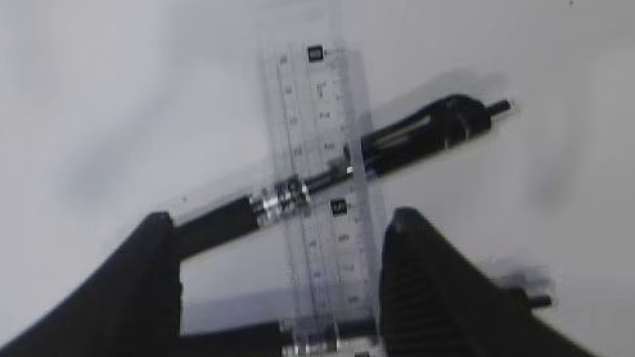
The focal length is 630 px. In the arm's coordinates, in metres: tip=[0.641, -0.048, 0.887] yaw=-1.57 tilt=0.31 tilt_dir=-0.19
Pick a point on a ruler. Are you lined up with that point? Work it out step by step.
Ruler: pixel (330, 248)
Going straight down, the gripper lands at: (254, 135)
Offset right in the picture ≈ 0.025 m
Offset up in the picture ≈ -0.039 m
Picture right, in the arm's axes = (cos(yaw), sin(yaw)) = (cos(-1.57), sin(-1.57)) = (0.001, -1.000)
Picture up, in the arm's axes = (-sin(yaw), cos(yaw)) = (1.000, 0.001)
Move = offset right * picture right + offset up * picture up = 0.025 * (0.001, -1.000) + (-0.039) * (1.000, 0.001) = (-0.039, -0.025) m
Target = tip + move = (0.641, -0.048) + (-0.039, -0.025) = (0.602, -0.073) m
Distance to move = sqrt((-0.039)^2 + (-0.025)^2) = 0.046 m
Lined up (within 0.02 m)? 0.046 >= 0.02, so no
